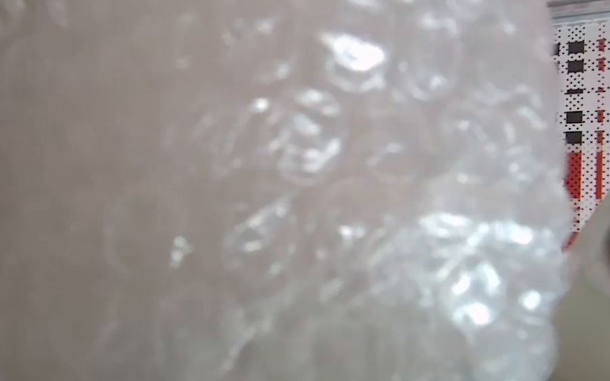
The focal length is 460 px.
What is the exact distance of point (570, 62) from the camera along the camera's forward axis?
28.95 inches

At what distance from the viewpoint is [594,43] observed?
724 millimetres

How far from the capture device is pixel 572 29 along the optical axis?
0.740m

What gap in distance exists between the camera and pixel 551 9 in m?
0.719

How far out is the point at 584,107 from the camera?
2.351 ft
